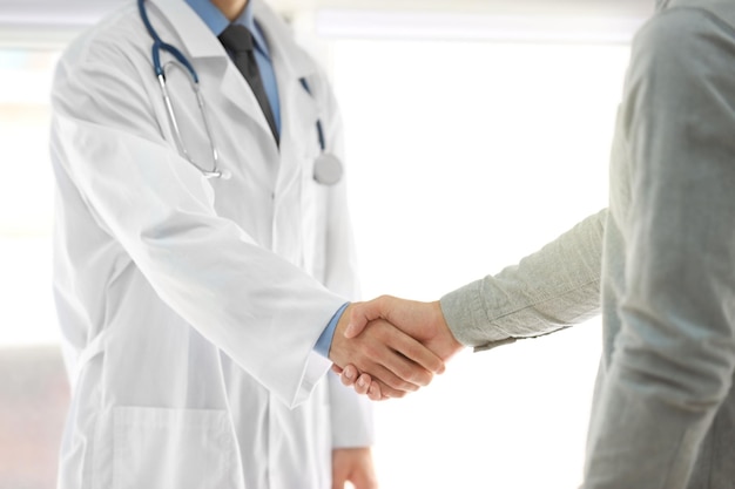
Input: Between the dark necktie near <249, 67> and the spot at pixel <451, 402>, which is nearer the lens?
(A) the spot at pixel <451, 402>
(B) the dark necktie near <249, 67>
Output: (B)
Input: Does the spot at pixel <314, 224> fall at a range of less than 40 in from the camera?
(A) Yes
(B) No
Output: (B)
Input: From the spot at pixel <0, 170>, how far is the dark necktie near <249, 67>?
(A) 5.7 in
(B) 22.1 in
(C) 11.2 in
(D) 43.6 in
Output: (B)
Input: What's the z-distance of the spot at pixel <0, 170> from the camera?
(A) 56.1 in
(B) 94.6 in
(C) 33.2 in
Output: (B)
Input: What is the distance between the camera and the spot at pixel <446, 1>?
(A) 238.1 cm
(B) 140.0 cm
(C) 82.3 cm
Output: (A)
